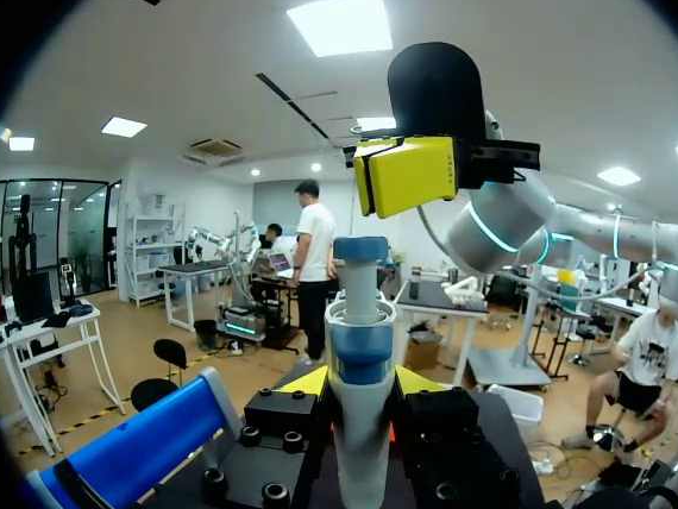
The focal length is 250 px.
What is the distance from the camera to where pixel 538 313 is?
350.7 cm

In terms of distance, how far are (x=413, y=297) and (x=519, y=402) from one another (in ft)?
3.825

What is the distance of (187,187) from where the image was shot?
14.403ft

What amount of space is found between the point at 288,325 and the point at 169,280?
248.7 cm

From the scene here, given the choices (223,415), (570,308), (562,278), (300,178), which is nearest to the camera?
(223,415)

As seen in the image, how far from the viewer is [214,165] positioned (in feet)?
14.283

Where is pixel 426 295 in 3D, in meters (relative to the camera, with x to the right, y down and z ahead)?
(0.728, 0.339, 2.003)

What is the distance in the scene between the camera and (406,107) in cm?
15.0

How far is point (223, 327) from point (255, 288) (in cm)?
79.2

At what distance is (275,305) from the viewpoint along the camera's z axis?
9.561ft

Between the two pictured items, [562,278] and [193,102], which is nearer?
[193,102]

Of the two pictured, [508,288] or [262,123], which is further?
[508,288]

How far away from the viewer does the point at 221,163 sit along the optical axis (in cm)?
428.7

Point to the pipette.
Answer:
(362, 332)

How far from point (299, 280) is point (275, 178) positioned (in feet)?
14.338

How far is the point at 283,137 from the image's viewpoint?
133.09 inches

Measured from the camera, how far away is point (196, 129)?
2.725m

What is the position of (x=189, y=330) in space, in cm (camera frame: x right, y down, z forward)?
(-187.5, 89.1, 264.6)
